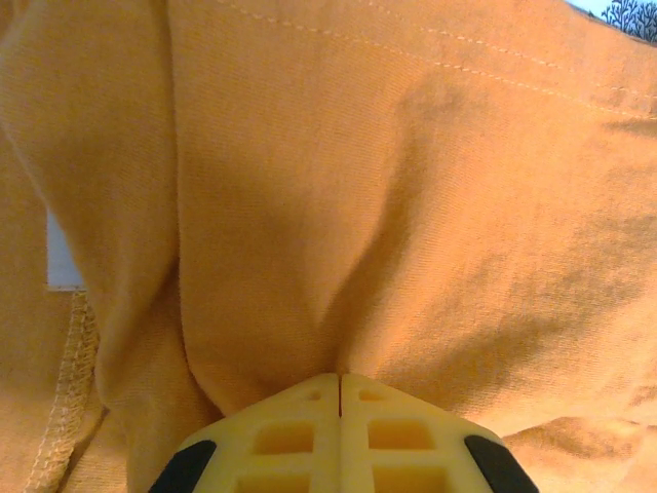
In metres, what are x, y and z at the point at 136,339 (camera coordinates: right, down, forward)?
(-0.045, 0.021, 0.091)

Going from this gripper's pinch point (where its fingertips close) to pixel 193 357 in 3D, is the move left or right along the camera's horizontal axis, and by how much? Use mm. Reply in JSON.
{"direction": "left", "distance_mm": 34}

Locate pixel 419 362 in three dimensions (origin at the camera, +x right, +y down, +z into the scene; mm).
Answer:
(23, 30, 105)

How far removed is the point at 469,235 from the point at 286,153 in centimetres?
5.4

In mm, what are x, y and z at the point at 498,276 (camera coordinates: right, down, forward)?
(47, 8, 112)

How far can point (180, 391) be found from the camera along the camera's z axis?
3.66 inches

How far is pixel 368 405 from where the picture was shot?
7.5 cm

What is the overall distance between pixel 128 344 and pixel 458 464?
73 millimetres

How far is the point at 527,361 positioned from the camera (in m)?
0.11

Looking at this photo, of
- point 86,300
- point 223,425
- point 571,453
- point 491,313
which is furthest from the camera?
point 571,453

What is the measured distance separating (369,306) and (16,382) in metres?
0.08

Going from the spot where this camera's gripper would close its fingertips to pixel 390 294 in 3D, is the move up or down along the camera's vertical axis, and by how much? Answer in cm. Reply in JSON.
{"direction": "up", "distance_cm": 2.3}

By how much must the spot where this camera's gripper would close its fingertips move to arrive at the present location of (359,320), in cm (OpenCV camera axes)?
(0.5, -1.6, 0.6)

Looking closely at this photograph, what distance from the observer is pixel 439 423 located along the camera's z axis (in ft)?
0.22

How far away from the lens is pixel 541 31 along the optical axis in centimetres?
10.8

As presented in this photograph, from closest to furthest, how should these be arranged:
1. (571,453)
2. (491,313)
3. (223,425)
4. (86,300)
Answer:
(223,425)
(86,300)
(491,313)
(571,453)

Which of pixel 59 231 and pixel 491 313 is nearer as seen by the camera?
pixel 59 231

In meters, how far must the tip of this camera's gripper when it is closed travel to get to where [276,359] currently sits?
0.02

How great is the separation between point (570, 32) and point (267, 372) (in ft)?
0.41

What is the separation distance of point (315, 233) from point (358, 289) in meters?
0.02

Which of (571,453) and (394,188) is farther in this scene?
(571,453)

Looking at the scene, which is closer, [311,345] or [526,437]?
[311,345]

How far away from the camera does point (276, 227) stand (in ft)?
0.31

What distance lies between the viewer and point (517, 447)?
128 millimetres

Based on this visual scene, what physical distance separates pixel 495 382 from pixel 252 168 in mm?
83

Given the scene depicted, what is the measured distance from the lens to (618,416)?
0.424ft

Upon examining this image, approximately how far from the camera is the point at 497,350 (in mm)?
109
